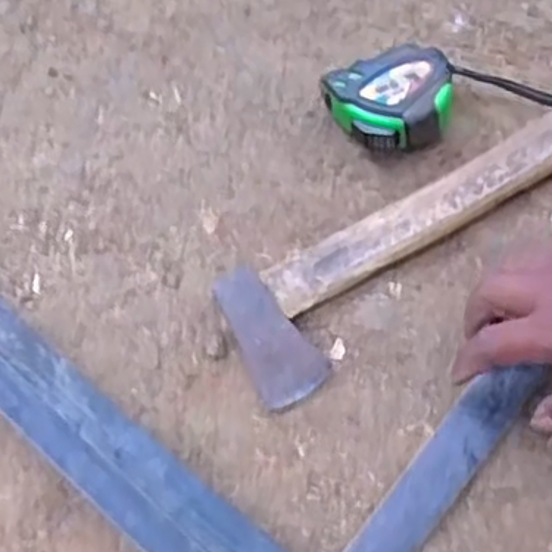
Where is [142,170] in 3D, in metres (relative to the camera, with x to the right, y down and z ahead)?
(-0.091, -0.072, 0.634)

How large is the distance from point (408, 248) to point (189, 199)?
0.497 ft

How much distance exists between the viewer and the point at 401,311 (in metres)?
0.58

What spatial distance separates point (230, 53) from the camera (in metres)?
0.66

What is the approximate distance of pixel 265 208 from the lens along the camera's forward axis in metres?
0.62

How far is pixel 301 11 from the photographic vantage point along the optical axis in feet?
2.23

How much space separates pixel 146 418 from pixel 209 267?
106 millimetres

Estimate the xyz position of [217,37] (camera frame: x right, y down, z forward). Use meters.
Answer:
(-0.042, -0.172, 0.668)

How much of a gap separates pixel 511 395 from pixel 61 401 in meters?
0.27

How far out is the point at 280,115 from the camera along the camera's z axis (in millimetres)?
646

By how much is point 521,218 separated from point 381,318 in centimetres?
11.6

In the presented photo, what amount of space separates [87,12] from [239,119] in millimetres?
145

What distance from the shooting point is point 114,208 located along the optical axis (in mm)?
627

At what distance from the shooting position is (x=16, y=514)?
0.56 meters

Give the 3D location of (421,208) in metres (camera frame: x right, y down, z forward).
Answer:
(0.095, -0.044, 0.594)

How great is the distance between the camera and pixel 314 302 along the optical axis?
1.912ft

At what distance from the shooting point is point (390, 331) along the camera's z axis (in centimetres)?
57.8

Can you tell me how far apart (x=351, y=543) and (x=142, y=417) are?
0.15 m
